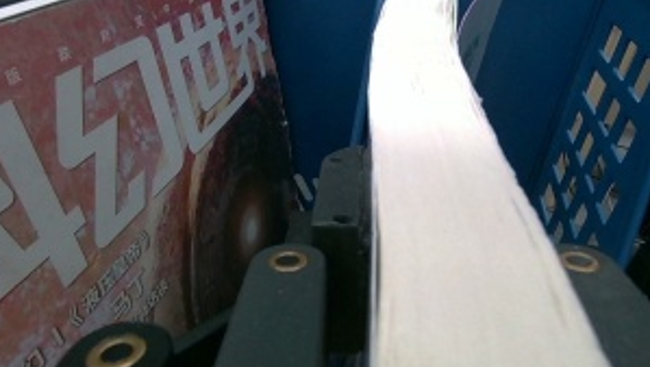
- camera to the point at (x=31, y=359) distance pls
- 99 millimetres
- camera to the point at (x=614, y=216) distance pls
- 139 millimetres
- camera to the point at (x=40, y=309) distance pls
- 99 millimetres
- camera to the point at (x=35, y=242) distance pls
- 97 millimetres
